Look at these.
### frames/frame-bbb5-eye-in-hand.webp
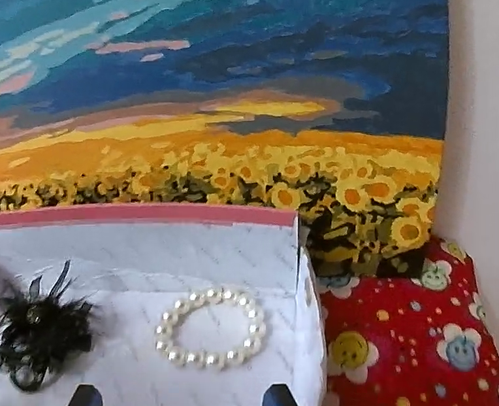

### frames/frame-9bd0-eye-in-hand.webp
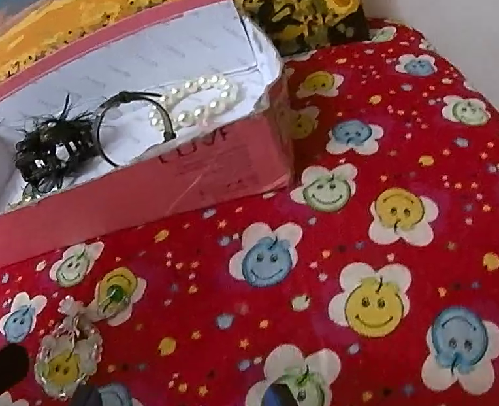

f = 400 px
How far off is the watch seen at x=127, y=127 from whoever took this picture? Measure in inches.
13.5 in
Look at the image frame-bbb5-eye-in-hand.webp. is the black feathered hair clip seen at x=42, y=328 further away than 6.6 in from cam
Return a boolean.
true
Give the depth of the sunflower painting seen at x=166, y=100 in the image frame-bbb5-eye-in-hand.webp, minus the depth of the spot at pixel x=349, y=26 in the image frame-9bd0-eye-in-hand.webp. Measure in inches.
-3.4 in
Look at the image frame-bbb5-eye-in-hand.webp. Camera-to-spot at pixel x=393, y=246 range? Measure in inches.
11.7 in
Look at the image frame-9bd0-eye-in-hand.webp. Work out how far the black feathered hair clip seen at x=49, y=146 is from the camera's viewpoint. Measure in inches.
11.8 in
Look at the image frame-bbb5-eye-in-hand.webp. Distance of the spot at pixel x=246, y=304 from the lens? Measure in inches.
11.1 in
